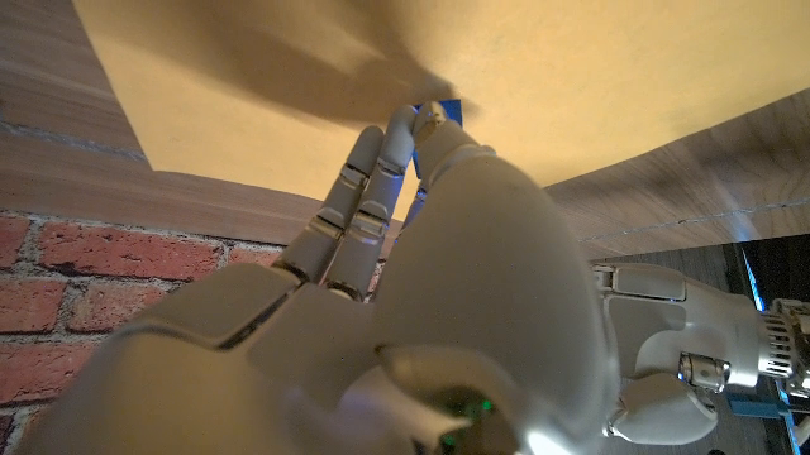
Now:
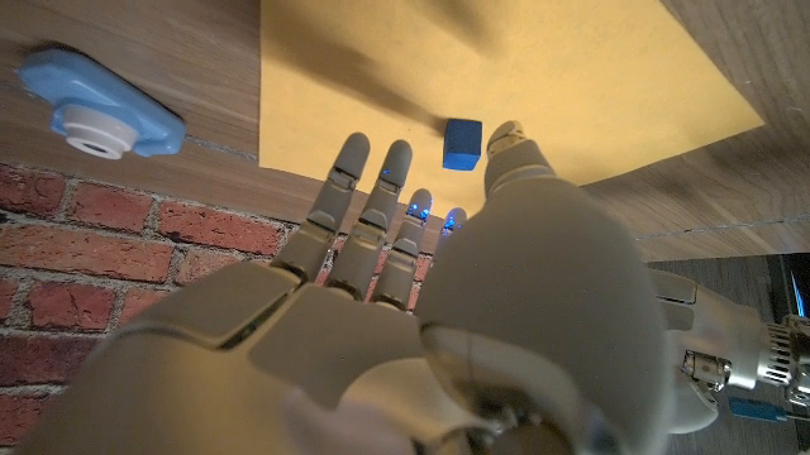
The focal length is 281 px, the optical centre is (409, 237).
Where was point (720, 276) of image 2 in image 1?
[682, 260]
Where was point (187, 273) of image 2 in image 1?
[88, 315]
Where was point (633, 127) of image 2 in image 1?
[664, 87]
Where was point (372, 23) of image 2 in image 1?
out of view
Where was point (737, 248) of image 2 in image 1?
[724, 236]
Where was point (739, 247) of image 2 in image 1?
[727, 234]
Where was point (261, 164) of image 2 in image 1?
[154, 167]
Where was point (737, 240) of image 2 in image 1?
[727, 228]
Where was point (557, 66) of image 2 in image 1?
out of view
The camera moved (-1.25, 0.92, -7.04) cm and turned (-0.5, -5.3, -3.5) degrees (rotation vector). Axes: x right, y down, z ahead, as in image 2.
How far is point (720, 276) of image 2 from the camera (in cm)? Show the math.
Same point in image 1: (682, 260)
Lens distortion: small
Corrected for the turn = (682, 260) rotated by (0.5, 5.3, 3.5) degrees = (735, 279)
Parallax in x = 735 − 720 = 15 px
Pixels from centre = 735 − 409 = 326 px
Depth = (focal length × move right − pixels from centre × move ahead) ÷ parallax = (281 × (-1.25) − 326 × (-7.04)) ÷ 15 = (-351.25 − (-2295.04)) ÷ 15 = 1943.79 ÷ 15 = 129.6 cm
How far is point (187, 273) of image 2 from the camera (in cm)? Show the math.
Same point in image 1: (88, 315)
Lens distortion: small
Corrected for the turn = (88, 315) rotated by (0.5, 5.3, 3.5) degrees = (139, 288)
Parallax in x = 139 − 187 = -48 px
Pixels from centre = 139 − 409 = -270 px
Depth = (focal length × move right − pixels from centre × move ahead) ÷ parallax = (281 × (-1.25) − (-270) × (-7.04)) ÷ (-48) = (-351.25 − 1900.8) ÷ (-48) = -2252.05 ÷ (-48) = 46.9 cm
